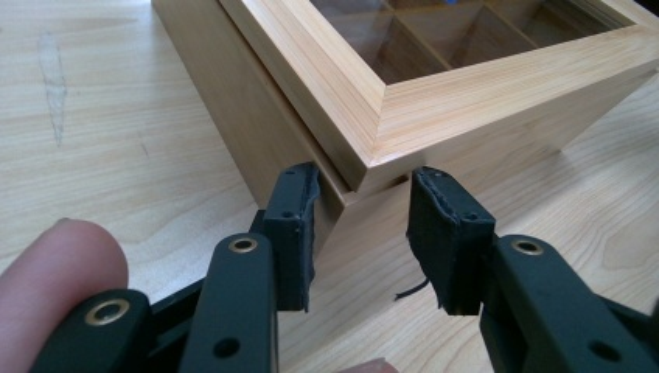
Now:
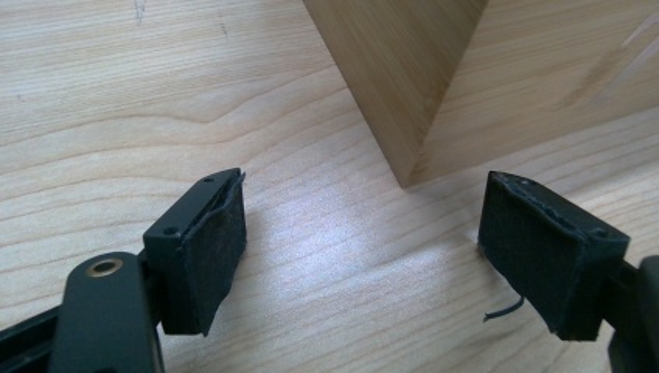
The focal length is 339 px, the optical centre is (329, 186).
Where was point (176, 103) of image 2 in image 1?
[107, 225]
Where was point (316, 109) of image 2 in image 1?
[231, 223]
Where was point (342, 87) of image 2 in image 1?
[251, 202]
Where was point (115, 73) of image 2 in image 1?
[40, 199]
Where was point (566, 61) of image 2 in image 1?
[391, 214]
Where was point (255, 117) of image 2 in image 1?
[181, 234]
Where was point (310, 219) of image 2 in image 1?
hidden
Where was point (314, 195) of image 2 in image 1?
hidden
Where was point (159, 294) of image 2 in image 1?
on the gripper
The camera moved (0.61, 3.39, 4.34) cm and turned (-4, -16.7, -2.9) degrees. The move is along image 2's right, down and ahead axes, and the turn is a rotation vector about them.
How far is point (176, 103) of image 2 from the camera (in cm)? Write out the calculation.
Same point in image 1: (107, 225)
Lens distortion: small
Corrected for the turn = (107, 225) rotated by (4, 16.7, 2.9) degrees = (228, 190)
Parallax in y = 190 - 103 = 87 px
Pixels from centre = 190 - 186 = 4 px
Depth = (focal length * move down - pixels from centre * move ahead) / parallax = (339 * 3.39 - 4 * 4.34) / 87 = (1149.21 - 17.36) / 87 = 1131.85 / 87 = 13.0 cm
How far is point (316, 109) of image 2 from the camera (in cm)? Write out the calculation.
Same point in image 1: (231, 223)
Lens distortion: small
Corrected for the turn = (231, 223) rotated by (4, 16.7, 2.9) degrees = (332, 196)
Parallax in y = 196 - 109 = 87 px
Pixels from centre = 196 - 186 = 10 px
Depth = (focal length * move down - pixels from centre * move ahead) / parallax = (339 * 3.39 - 10 * 4.34) / 87 = (1149.21 - 43.4) / 87 = 1105.81 / 87 = 12.7 cm
